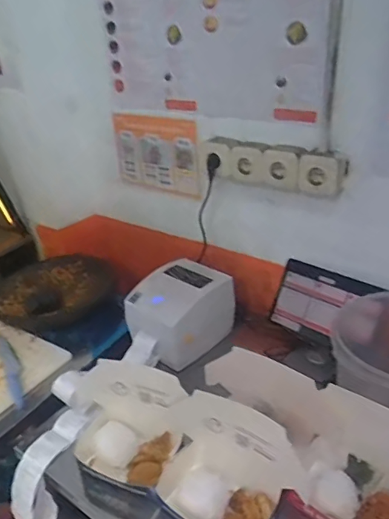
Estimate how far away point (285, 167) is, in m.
0.989
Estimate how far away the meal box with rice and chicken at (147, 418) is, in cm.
88.2
